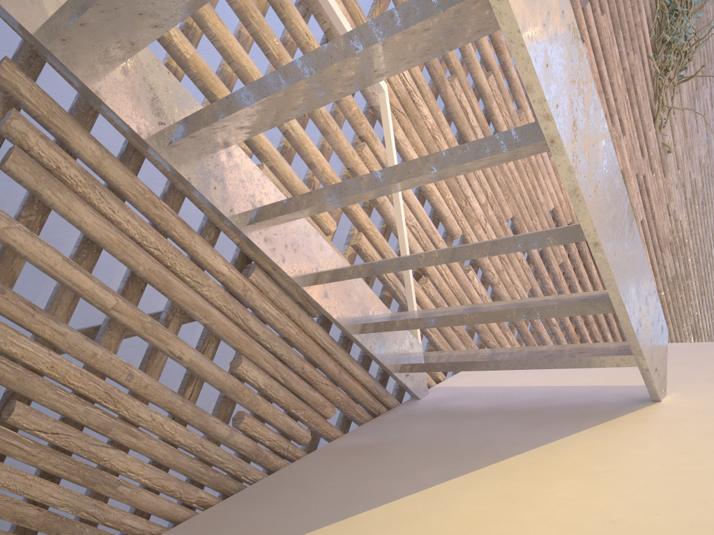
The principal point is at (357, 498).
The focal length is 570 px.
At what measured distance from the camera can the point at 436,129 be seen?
134 cm

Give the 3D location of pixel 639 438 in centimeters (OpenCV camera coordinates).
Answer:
(44, -9, 89)

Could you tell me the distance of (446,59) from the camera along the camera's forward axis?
1.37 metres

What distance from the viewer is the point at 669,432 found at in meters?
0.89

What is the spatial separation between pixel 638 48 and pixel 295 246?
237cm

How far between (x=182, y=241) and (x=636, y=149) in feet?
8.18

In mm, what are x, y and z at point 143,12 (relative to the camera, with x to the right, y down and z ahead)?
(-240, -547, 645)

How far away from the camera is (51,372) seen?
748 mm

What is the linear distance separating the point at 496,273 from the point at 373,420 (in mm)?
711

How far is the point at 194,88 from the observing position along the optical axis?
8.47 feet

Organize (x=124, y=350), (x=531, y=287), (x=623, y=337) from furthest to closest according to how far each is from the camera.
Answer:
(x=623, y=337) > (x=124, y=350) > (x=531, y=287)

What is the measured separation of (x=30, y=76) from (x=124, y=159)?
0.14 metres

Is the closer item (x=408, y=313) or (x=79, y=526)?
(x=79, y=526)

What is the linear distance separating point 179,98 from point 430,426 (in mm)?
667

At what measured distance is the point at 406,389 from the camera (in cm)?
133

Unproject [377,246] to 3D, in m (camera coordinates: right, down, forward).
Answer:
(0.04, -0.54, 1.24)

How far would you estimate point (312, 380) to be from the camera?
112 centimetres

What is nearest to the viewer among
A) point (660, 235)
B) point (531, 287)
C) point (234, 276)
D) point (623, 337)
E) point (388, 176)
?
point (388, 176)

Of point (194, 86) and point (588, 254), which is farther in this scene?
point (194, 86)

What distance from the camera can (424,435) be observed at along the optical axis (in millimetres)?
1098

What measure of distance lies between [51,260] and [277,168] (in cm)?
46

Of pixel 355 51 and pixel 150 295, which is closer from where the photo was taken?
pixel 355 51

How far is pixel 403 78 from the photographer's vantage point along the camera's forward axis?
124 cm
